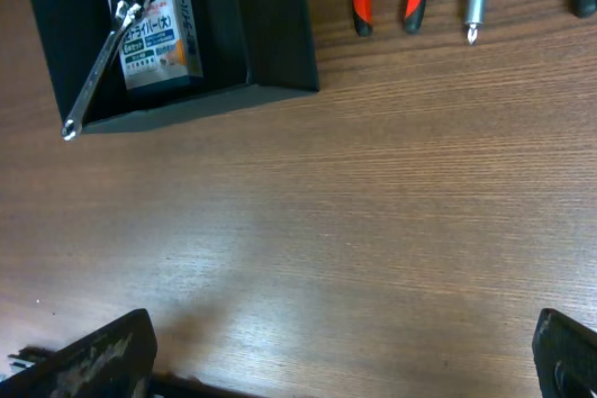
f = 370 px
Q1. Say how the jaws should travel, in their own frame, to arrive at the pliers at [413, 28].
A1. right 1.7 inches / up 2.8 inches / forward 7.9 inches

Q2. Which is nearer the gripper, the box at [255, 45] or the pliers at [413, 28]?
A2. the box

